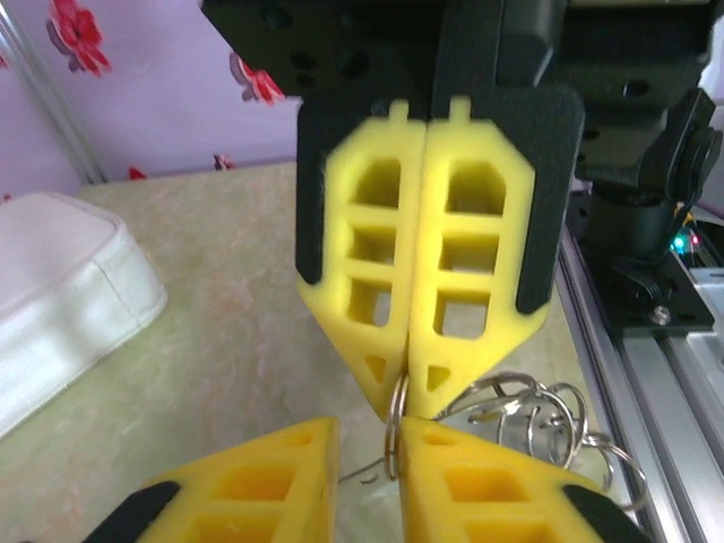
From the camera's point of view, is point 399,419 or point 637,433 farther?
point 637,433

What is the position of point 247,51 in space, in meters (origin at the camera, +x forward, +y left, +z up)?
(0.102, 0.027, 0.051)

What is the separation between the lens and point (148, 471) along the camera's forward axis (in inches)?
12.24

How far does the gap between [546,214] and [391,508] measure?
23.9cm

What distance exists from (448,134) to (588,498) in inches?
2.43

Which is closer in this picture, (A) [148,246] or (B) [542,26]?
(B) [542,26]

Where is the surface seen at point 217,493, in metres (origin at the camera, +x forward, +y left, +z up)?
(0.065, 0.021, -0.033)

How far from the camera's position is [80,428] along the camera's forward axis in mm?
351

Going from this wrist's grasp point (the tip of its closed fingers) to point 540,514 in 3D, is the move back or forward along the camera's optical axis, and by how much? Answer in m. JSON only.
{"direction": "back", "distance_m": 0.037}

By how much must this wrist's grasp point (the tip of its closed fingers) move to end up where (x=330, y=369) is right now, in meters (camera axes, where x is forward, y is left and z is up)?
(0.258, 0.026, -0.048)

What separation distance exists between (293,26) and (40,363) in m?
0.39

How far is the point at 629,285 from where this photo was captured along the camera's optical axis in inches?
13.76

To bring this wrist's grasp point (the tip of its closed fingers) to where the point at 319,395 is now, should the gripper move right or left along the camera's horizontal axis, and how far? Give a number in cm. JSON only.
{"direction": "left", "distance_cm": 3.3}

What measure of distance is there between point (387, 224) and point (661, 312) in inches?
12.64

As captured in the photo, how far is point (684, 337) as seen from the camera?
318mm

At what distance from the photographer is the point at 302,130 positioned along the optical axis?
0.295ft

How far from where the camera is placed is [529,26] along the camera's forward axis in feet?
0.25

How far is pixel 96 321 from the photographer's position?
0.39 m

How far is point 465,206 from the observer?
3.81 inches

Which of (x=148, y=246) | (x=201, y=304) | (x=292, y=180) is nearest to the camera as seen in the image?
(x=201, y=304)

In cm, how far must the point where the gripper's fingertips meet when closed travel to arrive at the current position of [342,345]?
1.5

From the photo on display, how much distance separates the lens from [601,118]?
0.364ft

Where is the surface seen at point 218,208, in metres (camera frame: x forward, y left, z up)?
(0.604, 0.195, 0.085)

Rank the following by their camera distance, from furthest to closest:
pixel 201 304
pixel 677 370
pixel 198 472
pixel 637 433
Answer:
pixel 201 304
pixel 677 370
pixel 637 433
pixel 198 472

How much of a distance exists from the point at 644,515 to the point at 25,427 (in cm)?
44.9

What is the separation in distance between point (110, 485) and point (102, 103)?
643 mm
